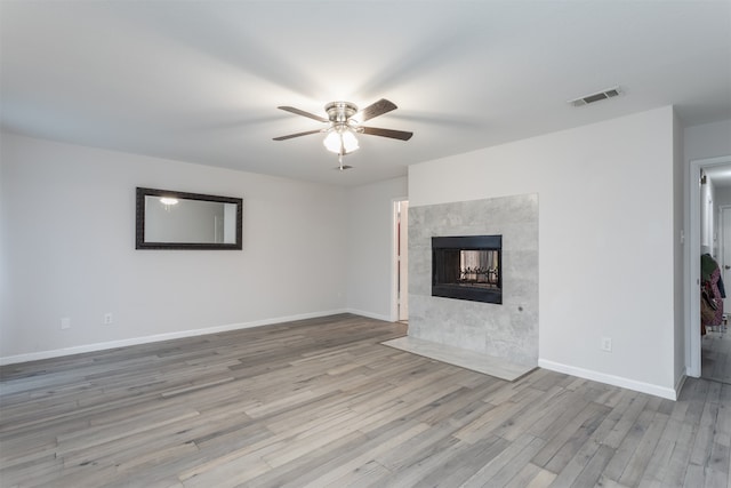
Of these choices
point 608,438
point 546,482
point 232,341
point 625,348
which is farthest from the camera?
point 232,341

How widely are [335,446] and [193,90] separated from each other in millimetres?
2720

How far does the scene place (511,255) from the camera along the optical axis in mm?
3941

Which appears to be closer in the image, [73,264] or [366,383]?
[366,383]

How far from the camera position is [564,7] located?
5.69 ft

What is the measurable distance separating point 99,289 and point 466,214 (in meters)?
4.61

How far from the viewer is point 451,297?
452cm

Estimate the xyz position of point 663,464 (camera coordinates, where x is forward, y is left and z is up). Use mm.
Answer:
(2053, -1744, -1292)

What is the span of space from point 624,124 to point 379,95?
2273 millimetres

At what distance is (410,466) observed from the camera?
6.64ft

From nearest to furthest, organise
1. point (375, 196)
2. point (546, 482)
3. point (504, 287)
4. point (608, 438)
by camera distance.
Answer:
point (546, 482), point (608, 438), point (504, 287), point (375, 196)

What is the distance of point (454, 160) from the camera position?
4.49m

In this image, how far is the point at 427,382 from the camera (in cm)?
329

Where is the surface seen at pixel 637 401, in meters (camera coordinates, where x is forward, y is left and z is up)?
(2.87, -2.23, -1.29)

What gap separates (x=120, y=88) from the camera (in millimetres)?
2627

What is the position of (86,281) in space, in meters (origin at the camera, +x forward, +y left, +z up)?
(4.21, 3.36, -0.45)

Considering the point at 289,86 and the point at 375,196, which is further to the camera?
the point at 375,196

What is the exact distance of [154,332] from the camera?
4.70 metres

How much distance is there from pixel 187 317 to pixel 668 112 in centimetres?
586

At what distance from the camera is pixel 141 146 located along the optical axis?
13.7 ft

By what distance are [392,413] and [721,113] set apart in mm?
3815

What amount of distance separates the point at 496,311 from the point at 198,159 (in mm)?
4315

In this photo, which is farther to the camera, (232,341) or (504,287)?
(232,341)
